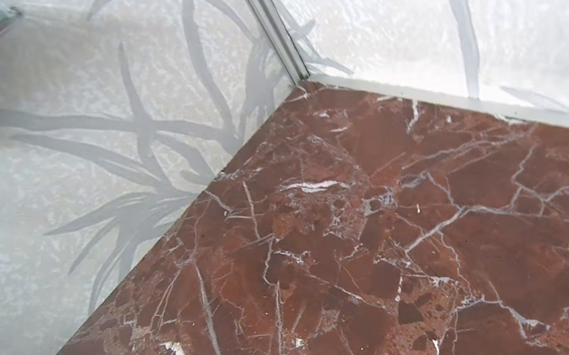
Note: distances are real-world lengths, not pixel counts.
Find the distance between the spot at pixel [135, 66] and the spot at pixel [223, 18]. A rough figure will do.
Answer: 17 cm
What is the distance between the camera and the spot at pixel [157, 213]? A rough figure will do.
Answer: 76 cm
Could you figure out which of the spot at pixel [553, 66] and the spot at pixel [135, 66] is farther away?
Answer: the spot at pixel [135, 66]
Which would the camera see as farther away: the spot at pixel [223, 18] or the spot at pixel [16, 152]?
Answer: the spot at pixel [223, 18]
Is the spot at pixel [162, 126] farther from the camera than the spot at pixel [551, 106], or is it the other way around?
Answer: the spot at pixel [162, 126]
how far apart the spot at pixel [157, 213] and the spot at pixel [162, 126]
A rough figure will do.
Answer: 15 cm
